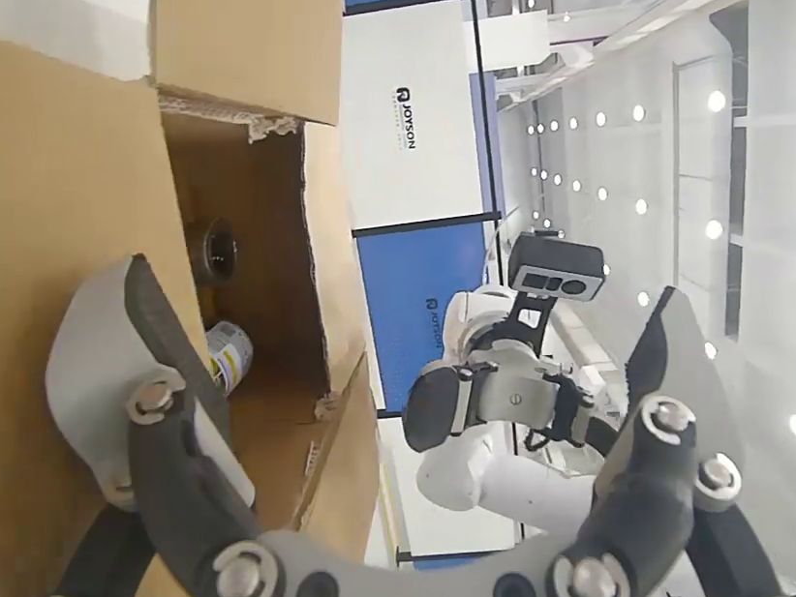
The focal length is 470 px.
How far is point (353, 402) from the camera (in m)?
0.39
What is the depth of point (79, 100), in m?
0.13
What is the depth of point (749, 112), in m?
4.74
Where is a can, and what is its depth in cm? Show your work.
Location: (231, 348)
Opposite edges: (226, 321), (236, 386)
Apparent size = sqrt((236 - 226)^2 + (386 - 321)^2) = 66 px
True size: about 5.4 cm
Depth = focal length * true size / apparent size = 470 * 5.4 / 66 = 38.5 cm
